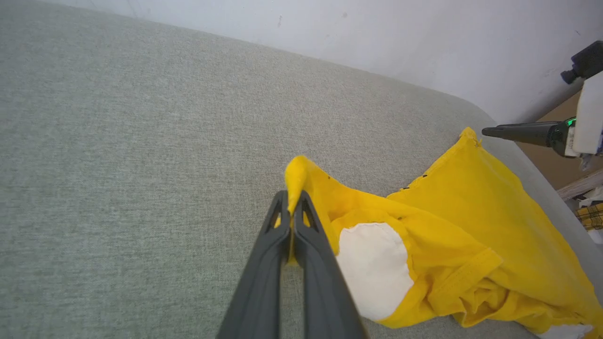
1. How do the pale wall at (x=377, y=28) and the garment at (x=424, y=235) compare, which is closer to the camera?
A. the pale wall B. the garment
B. the garment
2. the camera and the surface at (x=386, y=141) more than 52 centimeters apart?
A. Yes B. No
B. No
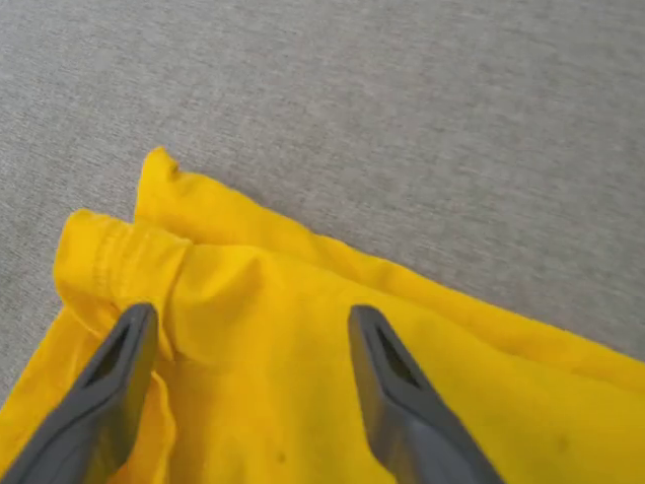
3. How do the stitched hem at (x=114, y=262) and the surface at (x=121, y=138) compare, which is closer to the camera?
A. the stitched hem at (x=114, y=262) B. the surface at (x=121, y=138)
A. the stitched hem at (x=114, y=262)
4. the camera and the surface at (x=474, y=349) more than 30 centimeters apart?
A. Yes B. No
B. No
